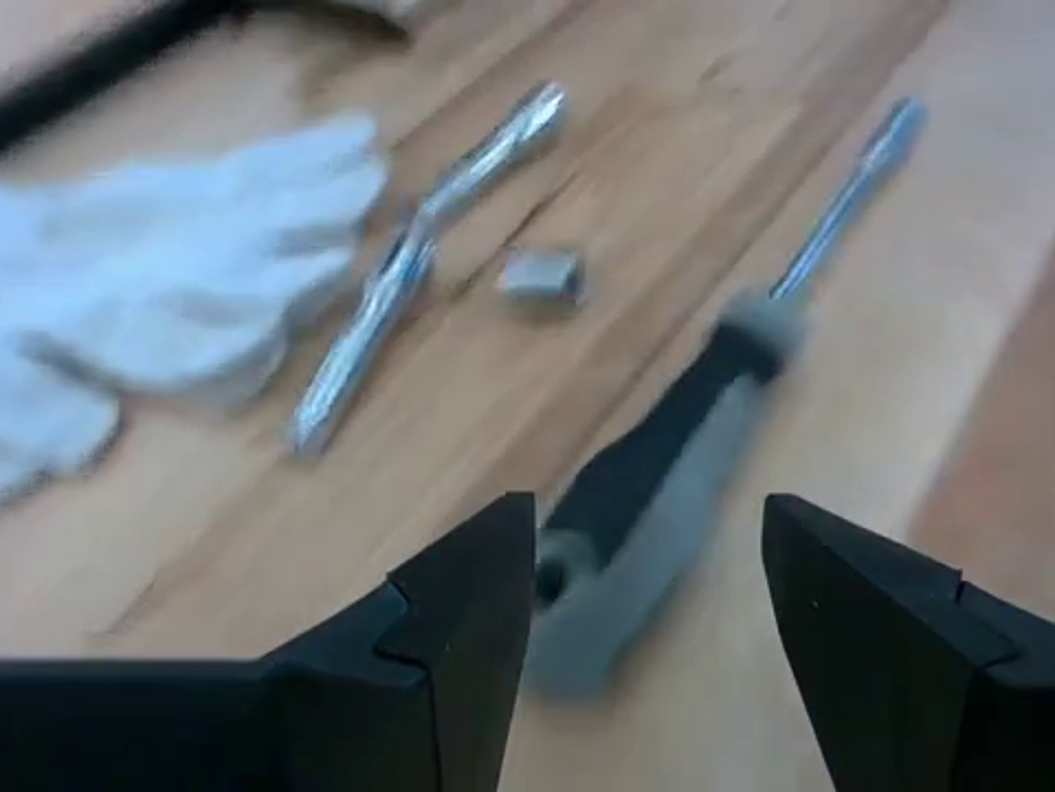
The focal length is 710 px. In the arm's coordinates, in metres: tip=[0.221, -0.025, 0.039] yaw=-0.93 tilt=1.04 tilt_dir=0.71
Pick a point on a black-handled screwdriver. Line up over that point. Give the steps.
Black-handled screwdriver: at (623, 537)
Going straight down, the gripper lands at: (656, 611)
Offset right in the image ≈ -0.005 m
Offset up in the image ≈ 0.009 m
Image right, in the arm's axes = (cos(yaw), sin(yaw)) = (cos(-0.93), sin(-0.93)) = (0.598, -0.802)
Image up, in the arm's axes = (-sin(yaw), cos(yaw)) = (0.802, 0.598)
Move = offset right × image right + offset up × image up = -0.005 × (0.598, -0.802) + 0.009 × (0.802, 0.598) = (0.004, 0.009) m
Goal = tip + move = (0.221, -0.025) + (0.004, 0.009) = (0.225, -0.016) m
Length of the move = √(0.004² + 0.009²) = 0.010 m
Already lined up (within 0.02 m)? 0.010 < 0.02, so yes
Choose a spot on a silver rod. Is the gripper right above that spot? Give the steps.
Silver rod: at (895, 135)
Going straight down, the gripper lands at: (656, 611)
Offset right in the image ≈ 0.084 m
Offset up in the image ≈ 0.148 m
Image right, in the arm's axes = (cos(yaw), sin(yaw)) = (cos(-0.93), sin(-0.93)) = (0.598, -0.802)
Image up, in the arm's axes = (-sin(yaw), cos(yaw)) = (0.802, 0.598)
Move = offset right × image right + offset up × image up = 0.084 × (0.598, -0.802) + 0.148 × (0.802, 0.598) = (0.169, 0.021) m
Goal = tip + move = (0.221, -0.025) + (0.169, 0.021) = (0.390, -0.004) m
Length of the move = √(0.169² + 0.021²) = 0.170 m
Lined up (within 0.02 m)? 0.170 ≥ 0.02, so no
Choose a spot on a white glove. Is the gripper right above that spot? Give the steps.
White glove: at (128, 282)
Going straight down, the gripper lands at: (656, 611)
Offset right in the image ≈ -0.161 m
Offset up in the image ≈ 0.119 m
Image right, in the arm's axes = (cos(yaw), sin(yaw)) = (cos(-0.93), sin(-0.93)) = (0.598, -0.802)
Image up, in the arm's axes = (-sin(yaw), cos(yaw)) = (0.802, 0.598)
Move = offset right × image right + offset up × image up = -0.161 × (0.598, -0.802) + 0.119 × (0.802, 0.598) = (-0.001, 0.200) m
Goal = tip + move = (0.221, -0.025) + (-0.001, 0.200) = (0.220, 0.175) m
Length of the move = √((-0.001)² + 0.200²) = 0.200 m
Lined up (within 0.02 m)? 0.200 ≥ 0.02, so no
